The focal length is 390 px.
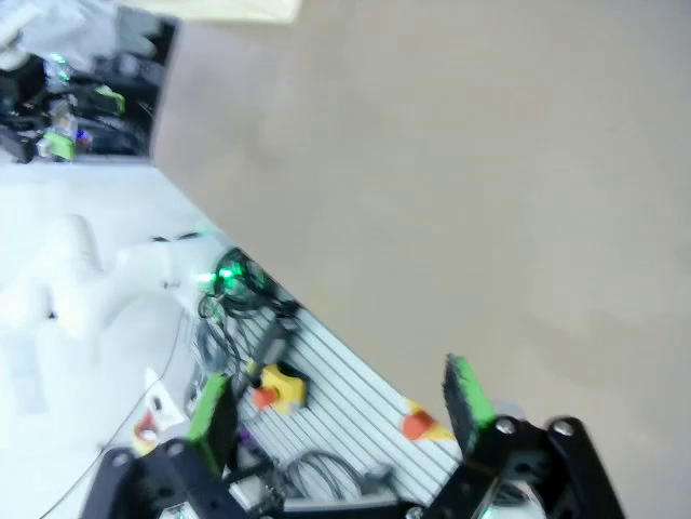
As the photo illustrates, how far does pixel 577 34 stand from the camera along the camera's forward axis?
27.7 centimetres

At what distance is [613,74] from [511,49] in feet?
0.356

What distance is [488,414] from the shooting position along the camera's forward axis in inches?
4.02

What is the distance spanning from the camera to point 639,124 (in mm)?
253

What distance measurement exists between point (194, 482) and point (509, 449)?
8.2 centimetres

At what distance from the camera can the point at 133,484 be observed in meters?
0.082

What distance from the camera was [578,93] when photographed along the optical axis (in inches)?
11.33

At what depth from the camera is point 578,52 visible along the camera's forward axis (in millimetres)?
280

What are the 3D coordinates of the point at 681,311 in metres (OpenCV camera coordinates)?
(0.276, 0.037, 0.233)

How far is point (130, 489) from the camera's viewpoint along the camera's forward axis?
7.9cm

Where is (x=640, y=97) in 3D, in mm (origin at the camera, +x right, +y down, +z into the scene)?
(259, -148, 248)

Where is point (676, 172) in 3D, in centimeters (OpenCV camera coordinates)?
(27.7, -7.9, 23.4)

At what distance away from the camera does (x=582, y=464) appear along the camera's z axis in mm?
76

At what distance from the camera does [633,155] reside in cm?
26.1

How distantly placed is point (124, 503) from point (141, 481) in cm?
1.2
